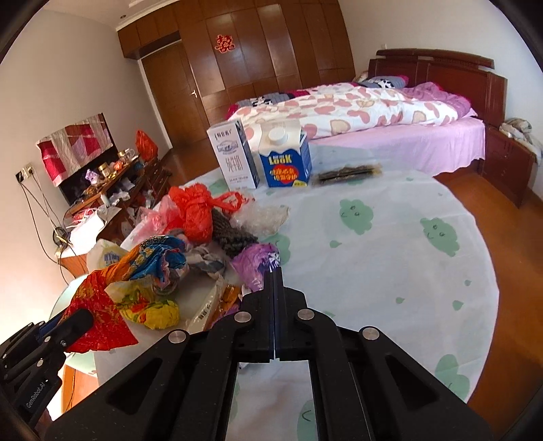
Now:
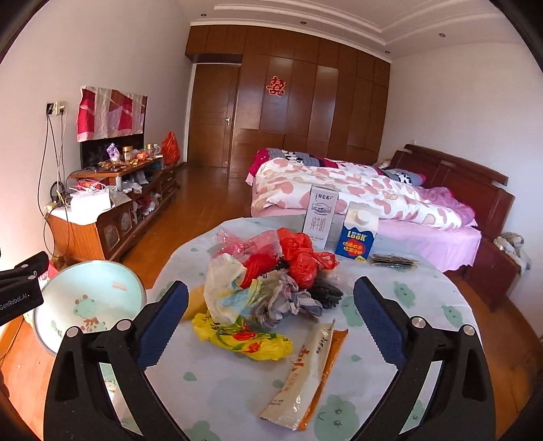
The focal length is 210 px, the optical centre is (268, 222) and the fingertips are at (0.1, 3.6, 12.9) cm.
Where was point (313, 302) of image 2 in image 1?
[200, 258]
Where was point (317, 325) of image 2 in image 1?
[213, 283]
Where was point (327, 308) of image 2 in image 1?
[237, 257]
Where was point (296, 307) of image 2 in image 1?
[181, 269]
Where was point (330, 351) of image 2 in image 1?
[213, 315]
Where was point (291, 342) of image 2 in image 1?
[178, 307]
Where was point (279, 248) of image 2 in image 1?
[178, 209]
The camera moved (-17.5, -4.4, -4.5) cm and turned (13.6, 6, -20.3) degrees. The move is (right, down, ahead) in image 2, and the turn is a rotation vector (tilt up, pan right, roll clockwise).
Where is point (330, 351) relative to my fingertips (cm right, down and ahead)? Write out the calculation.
Same point in image 1: (213, 315)
Lens distortion: too large to triangulate
Estimated depth ~ 19.7 cm
Right of the camera ~ 7.0 cm
Down from the camera ~ 14.5 cm
Offset = (right, down, depth) - fingertips = (7.0, 14.5, 19.7) - (0.1, 3.6, 12.9) = (6.9, 10.9, 6.8) cm
Between the fingers? no
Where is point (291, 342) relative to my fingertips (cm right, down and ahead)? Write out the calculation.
Same point in image 1: (178, 307)
Lens distortion: too large to triangulate
Estimated depth ~ 20.7 cm
Right of the camera ~ 2.6 cm
Down from the camera ~ 13.4 cm
Offset = (right, down, depth) - fingertips = (2.6, 13.4, 20.7) - (0.1, 3.6, 12.9) = (2.5, 9.8, 7.8) cm
Between the fingers? no
